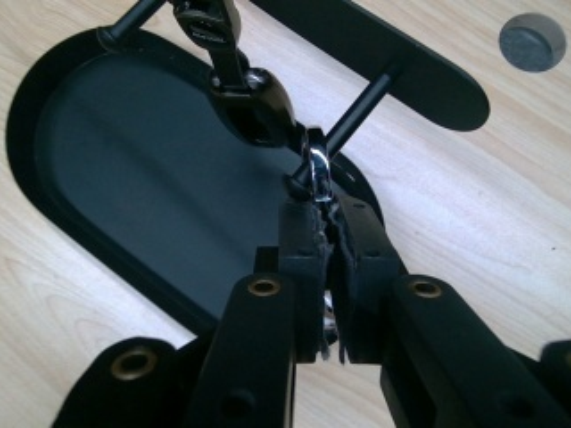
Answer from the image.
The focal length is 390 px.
depth reading for the tray at (47, 179):
0.303 m
pixel (122, 79) depth from viewpoint:
0.310 m
nearer item, pixel (229, 268) vs pixel (382, 259):
pixel (382, 259)
closest between pixel (407, 396) and pixel (457, 222):
pixel (407, 396)
estimated depth of pixel (93, 113):
0.308 m
